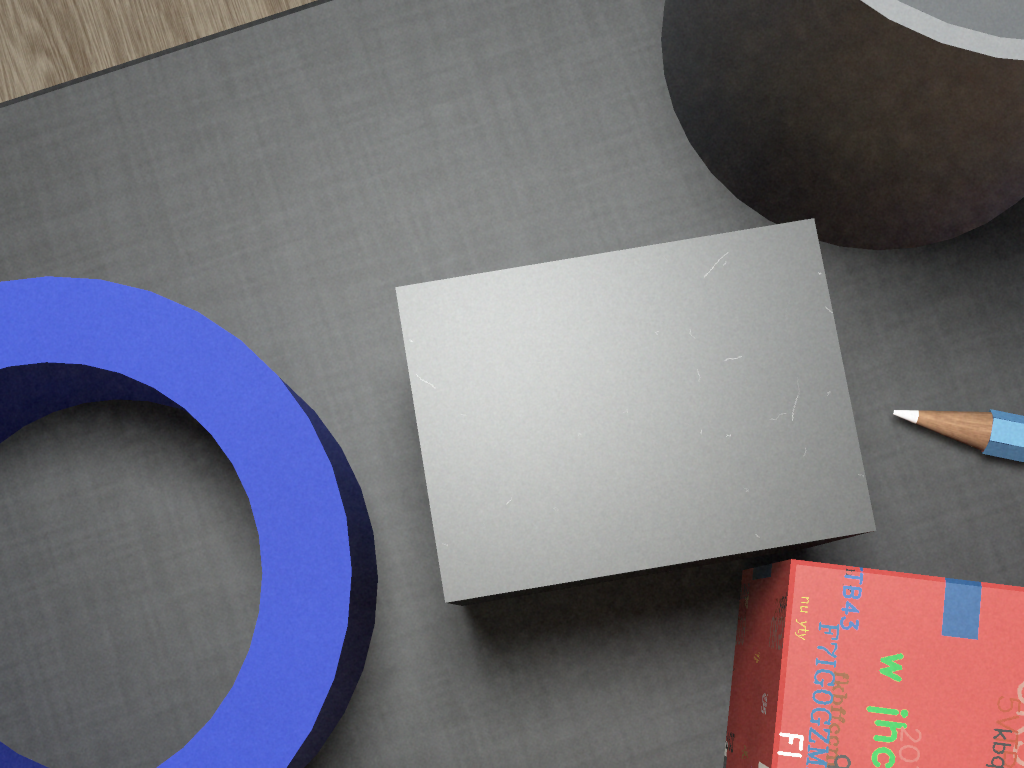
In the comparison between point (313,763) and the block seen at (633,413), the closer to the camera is the block seen at (633,413).
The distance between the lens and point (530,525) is 25.9 cm.
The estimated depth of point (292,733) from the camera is 27.1 cm.
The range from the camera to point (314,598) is 27.4 cm.
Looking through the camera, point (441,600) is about 32.1 cm away.
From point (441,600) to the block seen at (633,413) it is 7.9 cm.
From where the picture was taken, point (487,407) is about 26.2 cm away.
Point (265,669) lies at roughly 27.2 cm from the camera.
